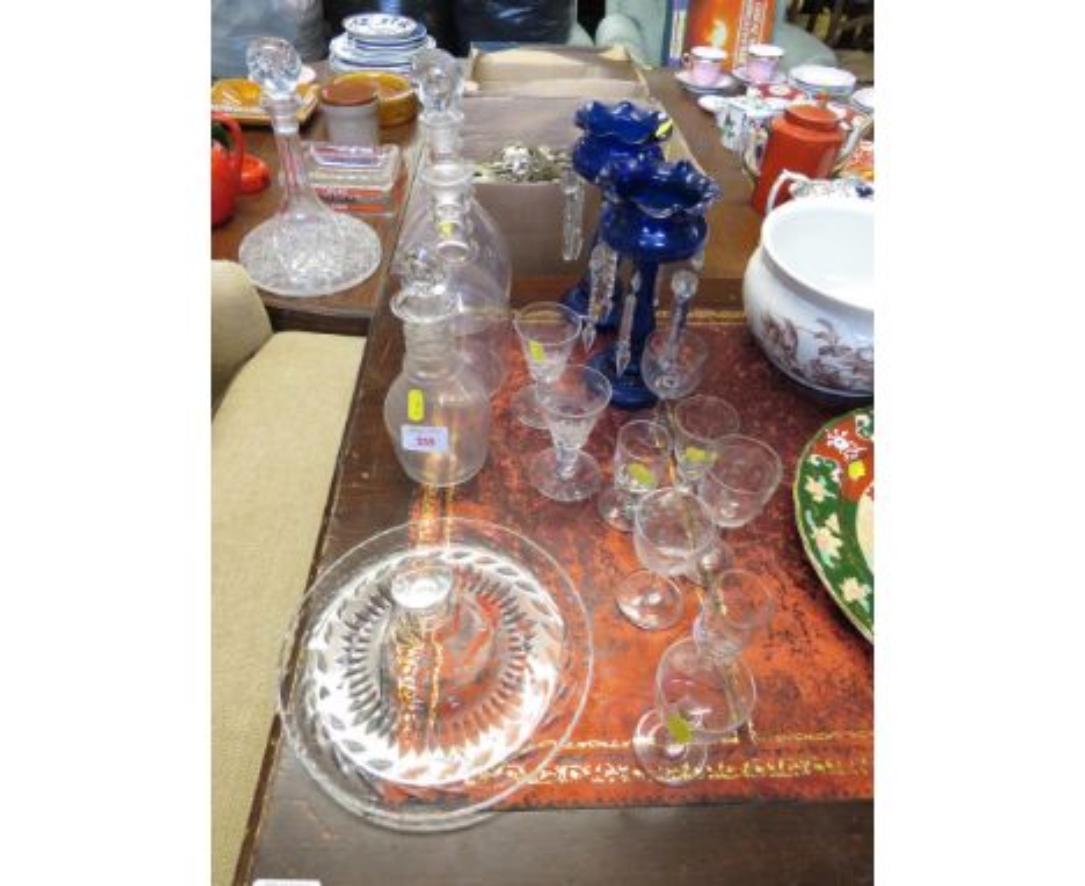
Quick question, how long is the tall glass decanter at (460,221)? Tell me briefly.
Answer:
Looks like 358 millimetres.
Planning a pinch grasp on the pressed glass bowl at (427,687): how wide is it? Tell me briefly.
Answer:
Approximately 246 millimetres.
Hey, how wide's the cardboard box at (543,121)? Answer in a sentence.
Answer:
I'd put it at 304 millimetres.
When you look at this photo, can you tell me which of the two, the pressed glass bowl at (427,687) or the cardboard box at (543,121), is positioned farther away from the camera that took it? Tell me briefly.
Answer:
Farther: the cardboard box
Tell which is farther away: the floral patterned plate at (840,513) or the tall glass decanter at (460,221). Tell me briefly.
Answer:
The tall glass decanter, I'd say.
